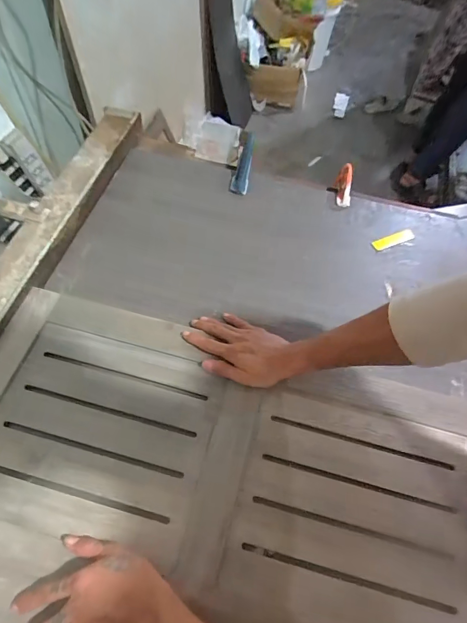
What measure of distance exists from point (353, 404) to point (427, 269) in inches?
14.23

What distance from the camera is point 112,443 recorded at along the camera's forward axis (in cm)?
44.5

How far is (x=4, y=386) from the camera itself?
0.480 meters

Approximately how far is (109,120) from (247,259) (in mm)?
480

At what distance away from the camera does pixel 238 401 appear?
1.638 feet

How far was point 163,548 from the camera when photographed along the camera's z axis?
36.8cm

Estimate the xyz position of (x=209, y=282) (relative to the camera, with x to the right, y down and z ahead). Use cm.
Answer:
(-4.8, -3.9, 65.3)

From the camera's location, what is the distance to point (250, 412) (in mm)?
491

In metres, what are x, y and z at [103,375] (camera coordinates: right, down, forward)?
(-0.199, 0.102, 0.508)

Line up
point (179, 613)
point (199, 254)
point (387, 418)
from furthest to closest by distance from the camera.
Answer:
1. point (199, 254)
2. point (387, 418)
3. point (179, 613)

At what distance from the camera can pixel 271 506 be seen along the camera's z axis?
1.349ft

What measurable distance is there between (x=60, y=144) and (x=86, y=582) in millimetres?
1291

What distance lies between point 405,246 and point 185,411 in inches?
21.33

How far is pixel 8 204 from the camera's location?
2.236ft

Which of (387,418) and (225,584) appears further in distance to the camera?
(387,418)

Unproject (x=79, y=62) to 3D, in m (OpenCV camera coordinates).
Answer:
(-0.458, -0.692, 1.180)

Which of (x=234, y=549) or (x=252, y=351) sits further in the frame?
(x=252, y=351)

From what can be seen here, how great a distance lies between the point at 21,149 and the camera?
3.187ft

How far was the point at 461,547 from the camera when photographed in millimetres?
401

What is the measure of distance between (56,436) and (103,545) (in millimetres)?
163

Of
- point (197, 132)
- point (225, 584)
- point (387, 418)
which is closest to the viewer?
point (225, 584)

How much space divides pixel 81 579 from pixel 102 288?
1.426 feet

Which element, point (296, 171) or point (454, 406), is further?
point (296, 171)
